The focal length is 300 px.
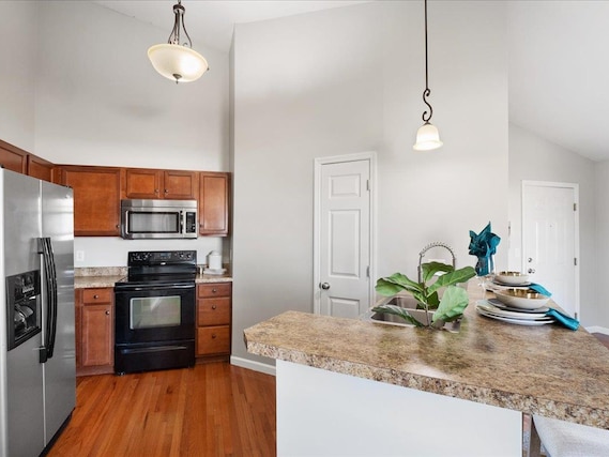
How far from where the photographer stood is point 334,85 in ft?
9.29

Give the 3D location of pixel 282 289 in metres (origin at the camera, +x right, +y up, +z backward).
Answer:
(-0.23, -0.62, -3.00)

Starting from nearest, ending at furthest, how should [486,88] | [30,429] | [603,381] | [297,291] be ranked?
[603,381] < [30,429] < [486,88] < [297,291]

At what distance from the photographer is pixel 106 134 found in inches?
137

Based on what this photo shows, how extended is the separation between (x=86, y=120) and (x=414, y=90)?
3600 millimetres

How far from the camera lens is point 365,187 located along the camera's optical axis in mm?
2682

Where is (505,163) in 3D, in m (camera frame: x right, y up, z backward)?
(1.54, 0.50, -2.32)

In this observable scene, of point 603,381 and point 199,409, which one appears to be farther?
point 199,409

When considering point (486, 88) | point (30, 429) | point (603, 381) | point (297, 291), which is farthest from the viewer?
point (297, 291)

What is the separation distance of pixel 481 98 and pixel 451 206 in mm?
864

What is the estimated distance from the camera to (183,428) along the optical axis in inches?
85.1

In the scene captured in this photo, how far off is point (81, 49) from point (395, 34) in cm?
352

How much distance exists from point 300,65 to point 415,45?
3.53 feet

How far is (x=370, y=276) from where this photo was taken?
265 cm

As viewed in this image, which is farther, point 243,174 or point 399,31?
point 243,174

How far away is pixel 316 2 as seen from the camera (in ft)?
9.25

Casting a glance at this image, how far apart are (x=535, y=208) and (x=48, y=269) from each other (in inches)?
210

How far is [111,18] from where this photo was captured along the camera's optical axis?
351cm

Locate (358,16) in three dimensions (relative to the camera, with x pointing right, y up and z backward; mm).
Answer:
(489, 1953, -2757)

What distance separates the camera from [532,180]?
416cm

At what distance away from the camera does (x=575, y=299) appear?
427 cm

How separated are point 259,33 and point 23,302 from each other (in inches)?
121

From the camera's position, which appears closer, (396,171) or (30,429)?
(30,429)
